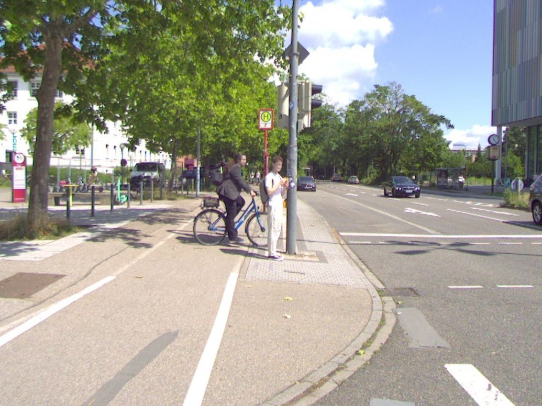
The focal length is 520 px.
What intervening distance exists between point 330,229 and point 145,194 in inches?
478

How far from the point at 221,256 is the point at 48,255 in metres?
2.80

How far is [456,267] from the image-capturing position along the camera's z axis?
890 cm

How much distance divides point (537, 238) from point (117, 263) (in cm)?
1009

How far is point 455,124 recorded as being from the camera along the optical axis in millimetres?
78995

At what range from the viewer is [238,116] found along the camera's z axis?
2172 cm

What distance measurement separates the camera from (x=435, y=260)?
9714 mm

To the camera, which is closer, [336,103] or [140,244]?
[140,244]

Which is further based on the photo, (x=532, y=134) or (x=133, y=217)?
(x=532, y=134)

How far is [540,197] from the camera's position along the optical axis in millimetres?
16604

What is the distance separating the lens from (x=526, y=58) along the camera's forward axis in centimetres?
6293

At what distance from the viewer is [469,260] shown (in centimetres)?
967

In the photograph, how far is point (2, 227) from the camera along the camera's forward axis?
410 inches

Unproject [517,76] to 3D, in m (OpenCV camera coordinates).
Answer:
(30.93, -15.39, 65.27)

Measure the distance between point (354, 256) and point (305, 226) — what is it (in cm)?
352

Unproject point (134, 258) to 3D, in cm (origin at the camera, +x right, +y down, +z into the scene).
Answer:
(-222, 87, 844)

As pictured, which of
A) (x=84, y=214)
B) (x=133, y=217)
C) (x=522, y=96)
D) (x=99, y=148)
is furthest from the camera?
(x=522, y=96)

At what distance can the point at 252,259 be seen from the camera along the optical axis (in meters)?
9.02

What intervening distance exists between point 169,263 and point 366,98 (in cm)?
7438

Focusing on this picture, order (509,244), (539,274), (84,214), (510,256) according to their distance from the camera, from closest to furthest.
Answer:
(539,274)
(510,256)
(509,244)
(84,214)

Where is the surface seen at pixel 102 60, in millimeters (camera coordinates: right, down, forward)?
(-4471, -3642, 13563)

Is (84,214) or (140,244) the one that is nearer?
(140,244)

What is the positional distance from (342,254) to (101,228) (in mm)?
5272
